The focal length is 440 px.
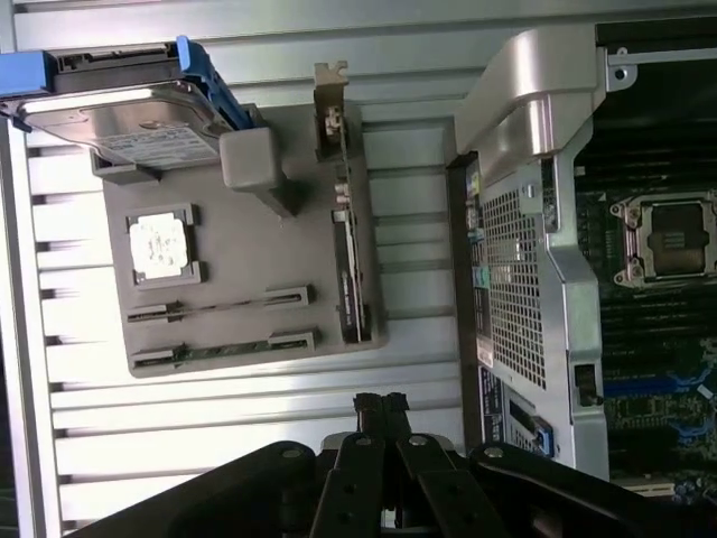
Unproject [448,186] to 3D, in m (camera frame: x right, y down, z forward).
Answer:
(0.073, -0.071, 0.354)

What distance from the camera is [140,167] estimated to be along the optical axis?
328 millimetres

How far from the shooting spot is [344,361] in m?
0.372

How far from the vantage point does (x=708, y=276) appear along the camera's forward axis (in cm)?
35.5

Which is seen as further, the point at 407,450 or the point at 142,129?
the point at 142,129

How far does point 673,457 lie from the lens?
360 mm

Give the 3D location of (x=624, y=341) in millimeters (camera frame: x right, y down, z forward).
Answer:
(218, 55, 357)

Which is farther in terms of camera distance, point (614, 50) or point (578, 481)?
point (614, 50)

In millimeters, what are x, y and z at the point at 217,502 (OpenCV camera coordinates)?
(-27, 44, 84)

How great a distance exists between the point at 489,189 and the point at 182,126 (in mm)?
200

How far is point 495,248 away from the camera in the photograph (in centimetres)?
29.6

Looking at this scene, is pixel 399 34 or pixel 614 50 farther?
pixel 399 34

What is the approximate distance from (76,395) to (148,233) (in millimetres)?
156

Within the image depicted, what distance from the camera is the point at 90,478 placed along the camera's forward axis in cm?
37.4

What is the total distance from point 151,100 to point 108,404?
27.1 centimetres

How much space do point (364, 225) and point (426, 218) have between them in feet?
0.173

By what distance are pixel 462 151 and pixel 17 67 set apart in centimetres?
25.6

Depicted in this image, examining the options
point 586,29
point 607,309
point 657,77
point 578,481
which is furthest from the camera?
point 607,309

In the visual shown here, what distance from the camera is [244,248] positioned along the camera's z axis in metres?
0.360

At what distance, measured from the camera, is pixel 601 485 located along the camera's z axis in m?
0.088

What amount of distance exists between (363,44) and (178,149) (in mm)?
179

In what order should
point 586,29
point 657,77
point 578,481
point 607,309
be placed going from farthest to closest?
point 607,309 → point 657,77 → point 586,29 → point 578,481

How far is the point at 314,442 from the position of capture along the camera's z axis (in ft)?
1.222
